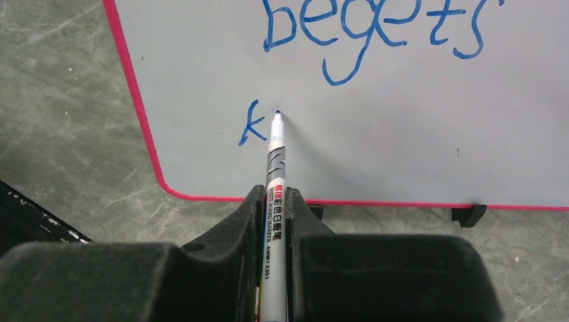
Seen from the camera, the whiteboard near (x=416, y=134) lies at a depth of 0.21 m.
The segment joining the whiteboard near (x=416, y=134) and the marker near (x=275, y=157) has a length of 0.12 m.
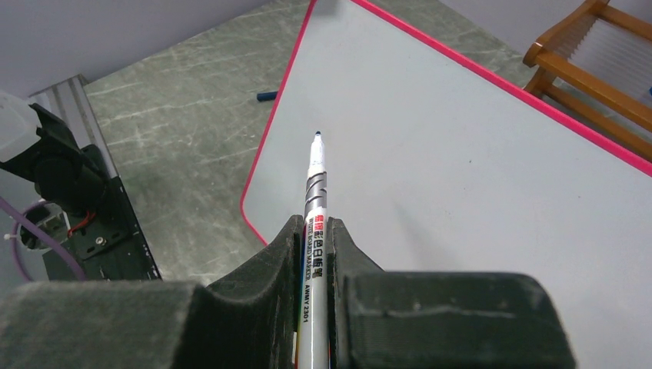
Seen from the camera, the marker near (x=316, y=173) lies at a depth of 0.16 m.
The segment joining the surface at (x=164, y=248) and the marker near (x=316, y=173) has a length of 0.39 m.
